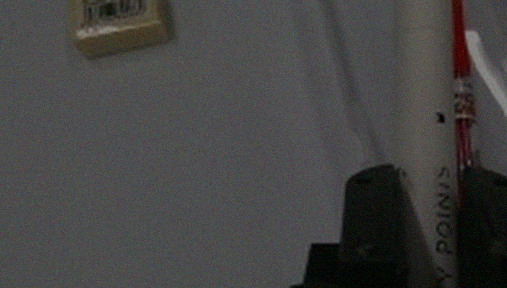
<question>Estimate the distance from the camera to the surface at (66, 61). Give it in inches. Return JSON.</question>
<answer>{"estimate_in": 9.4}</answer>
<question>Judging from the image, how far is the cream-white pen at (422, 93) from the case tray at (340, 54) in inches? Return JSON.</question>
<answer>{"estimate_in": 5.1}</answer>
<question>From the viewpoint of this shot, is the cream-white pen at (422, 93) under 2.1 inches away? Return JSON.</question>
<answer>{"estimate": false}</answer>
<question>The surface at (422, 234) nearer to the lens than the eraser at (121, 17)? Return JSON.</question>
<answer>{"estimate": true}</answer>
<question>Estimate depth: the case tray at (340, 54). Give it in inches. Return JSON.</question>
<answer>{"estimate_in": 8.6}</answer>
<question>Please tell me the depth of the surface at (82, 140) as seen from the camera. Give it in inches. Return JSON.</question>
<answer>{"estimate_in": 8.7}</answer>
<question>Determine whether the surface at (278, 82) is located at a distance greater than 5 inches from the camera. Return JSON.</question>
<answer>{"estimate": true}</answer>
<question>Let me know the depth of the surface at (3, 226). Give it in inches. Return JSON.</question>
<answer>{"estimate_in": 8.3}</answer>
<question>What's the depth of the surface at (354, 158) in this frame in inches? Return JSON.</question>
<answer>{"estimate_in": 7.8}</answer>
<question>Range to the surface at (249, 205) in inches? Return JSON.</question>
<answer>{"estimate_in": 7.8}</answer>
